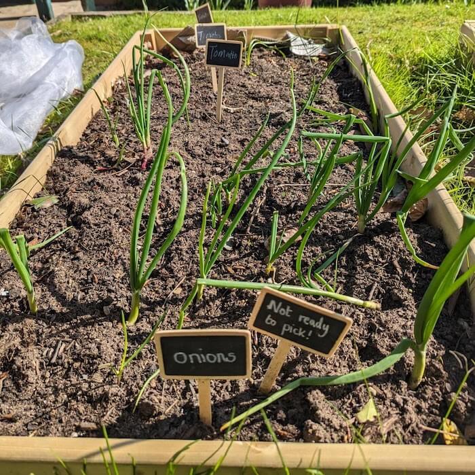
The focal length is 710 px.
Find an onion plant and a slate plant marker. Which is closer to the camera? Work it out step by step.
Onion plant: at (237, 217), depth ≈ 70.7 cm
Slate plant marker: at (295, 328), depth ≈ 61.9 cm
Comparison: 61.9 < 70.7
Closer to the camera: slate plant marker
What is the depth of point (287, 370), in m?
0.714
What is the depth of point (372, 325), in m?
0.750
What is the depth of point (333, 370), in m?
0.709
